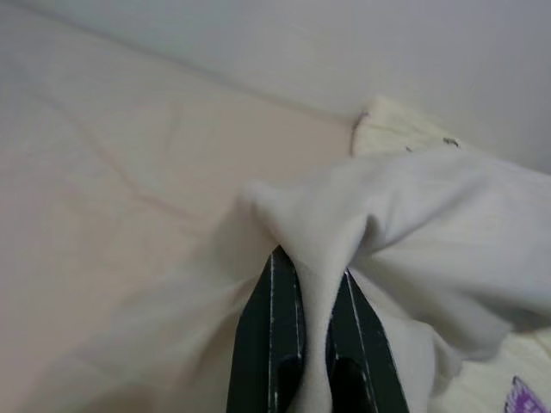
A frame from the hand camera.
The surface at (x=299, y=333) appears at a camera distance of 7.0 cm.
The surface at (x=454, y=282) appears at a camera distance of 11.8 cm.
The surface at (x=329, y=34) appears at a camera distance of 86.5 cm.
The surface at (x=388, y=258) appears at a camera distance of 11.5 cm.
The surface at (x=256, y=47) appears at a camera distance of 89.2 cm.
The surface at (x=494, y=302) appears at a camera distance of 12.3 cm.
